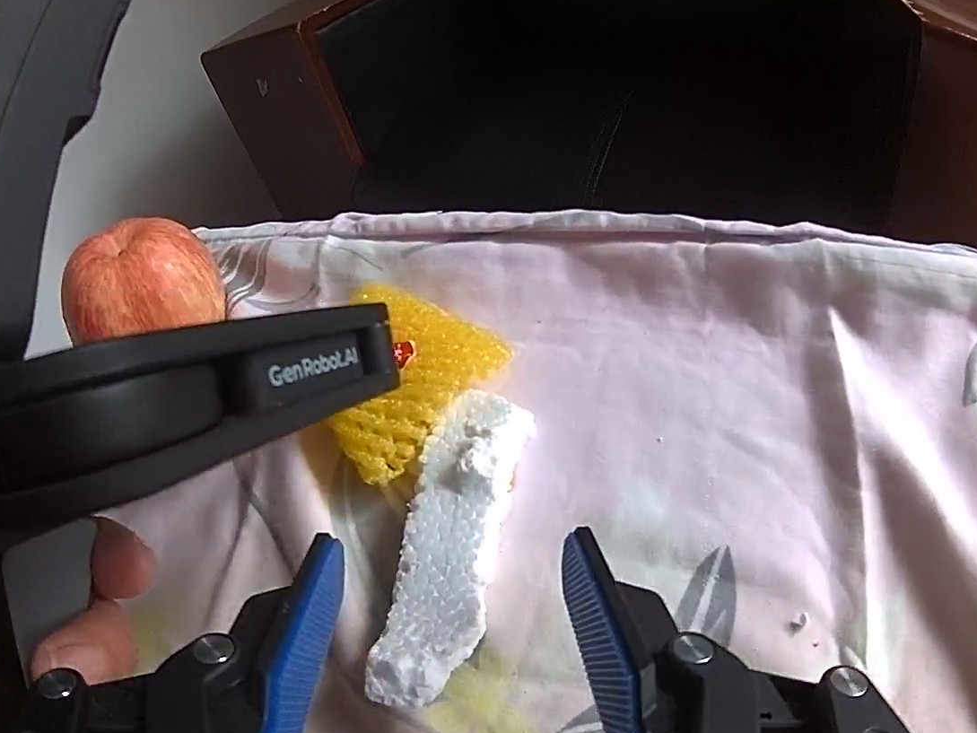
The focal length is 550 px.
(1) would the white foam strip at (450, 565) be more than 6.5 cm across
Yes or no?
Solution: no
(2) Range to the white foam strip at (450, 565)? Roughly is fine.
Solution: 14 cm
